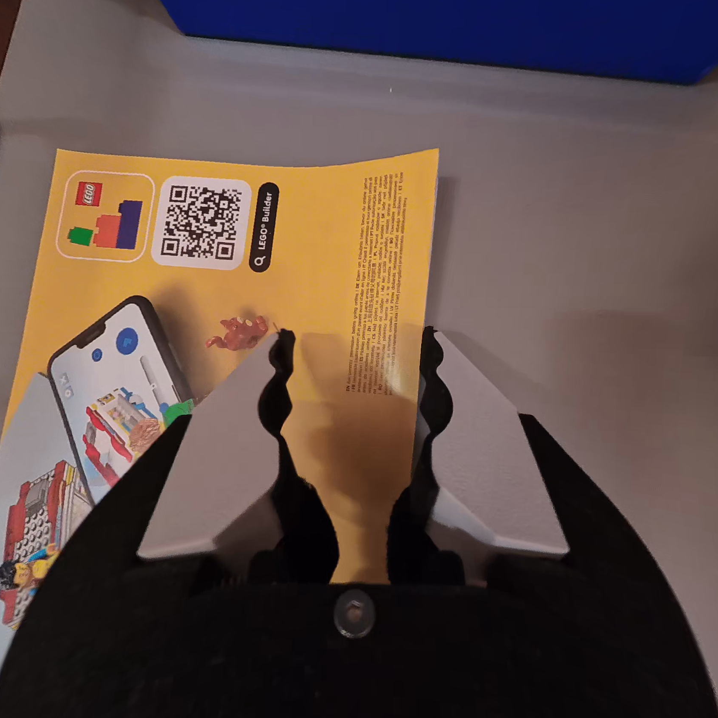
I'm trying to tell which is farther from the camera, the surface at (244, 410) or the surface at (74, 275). the surface at (74, 275)
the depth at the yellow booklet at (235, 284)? 16.9 cm
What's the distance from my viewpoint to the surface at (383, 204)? 17.1 cm
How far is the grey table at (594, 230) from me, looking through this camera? 16.6 cm
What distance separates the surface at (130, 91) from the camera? 19.1 cm
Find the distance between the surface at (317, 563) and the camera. 14.7 cm
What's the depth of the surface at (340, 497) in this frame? 15.2 cm
